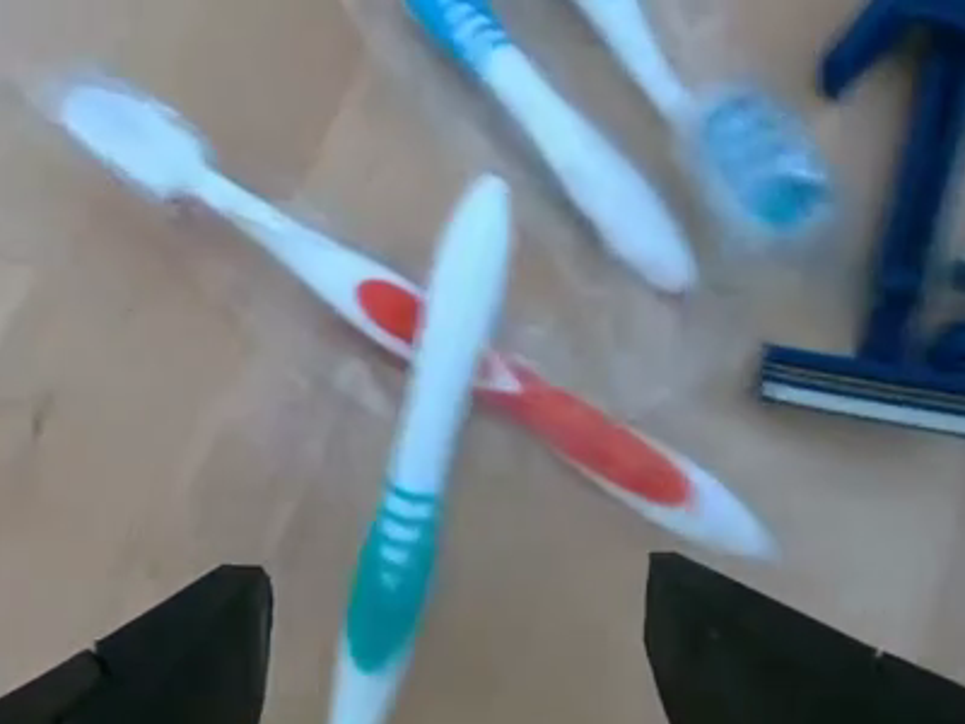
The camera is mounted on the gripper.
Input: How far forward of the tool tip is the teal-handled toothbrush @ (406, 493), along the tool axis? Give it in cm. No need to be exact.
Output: Something like 3 centimetres.
